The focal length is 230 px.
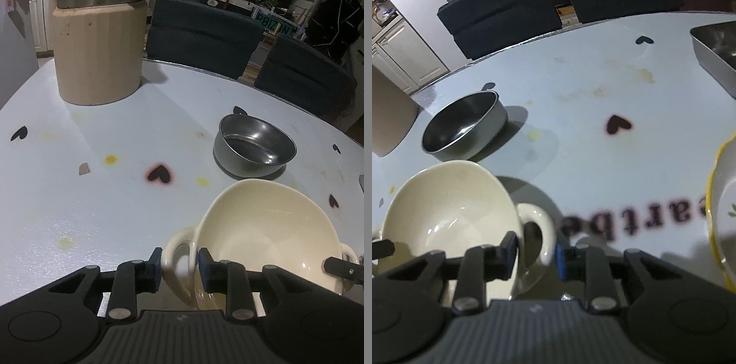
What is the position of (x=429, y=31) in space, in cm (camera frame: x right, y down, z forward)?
(-104.4, -131.6, 148.0)

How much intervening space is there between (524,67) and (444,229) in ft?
0.901

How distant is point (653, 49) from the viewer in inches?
10.56

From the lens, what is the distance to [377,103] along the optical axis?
0.312m

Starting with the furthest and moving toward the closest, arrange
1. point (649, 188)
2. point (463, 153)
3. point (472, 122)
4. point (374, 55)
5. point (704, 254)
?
point (374, 55) → point (472, 122) → point (463, 153) → point (649, 188) → point (704, 254)

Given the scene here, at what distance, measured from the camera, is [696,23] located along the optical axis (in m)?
0.269

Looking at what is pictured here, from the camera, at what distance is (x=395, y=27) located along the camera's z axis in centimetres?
138.2

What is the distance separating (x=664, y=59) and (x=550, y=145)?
7.82 inches

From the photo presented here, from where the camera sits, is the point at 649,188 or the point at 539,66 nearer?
the point at 649,188

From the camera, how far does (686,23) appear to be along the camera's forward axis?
10.86 inches

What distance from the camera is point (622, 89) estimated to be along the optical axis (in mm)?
253

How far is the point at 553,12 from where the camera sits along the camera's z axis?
605 millimetres

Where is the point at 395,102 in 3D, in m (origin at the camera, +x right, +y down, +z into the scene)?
(-0.299, -0.155, 0.350)

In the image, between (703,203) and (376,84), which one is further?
(376,84)

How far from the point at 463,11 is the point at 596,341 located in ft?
2.834

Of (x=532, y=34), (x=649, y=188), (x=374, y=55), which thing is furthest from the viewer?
(x=374, y=55)

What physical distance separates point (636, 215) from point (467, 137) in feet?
0.624

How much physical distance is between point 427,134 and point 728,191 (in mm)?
344

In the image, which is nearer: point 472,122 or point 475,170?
point 475,170

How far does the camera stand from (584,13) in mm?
602

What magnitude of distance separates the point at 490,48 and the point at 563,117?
26.28 inches

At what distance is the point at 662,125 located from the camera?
215mm

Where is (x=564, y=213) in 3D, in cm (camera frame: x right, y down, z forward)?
(1.0, 2.8, 20.9)
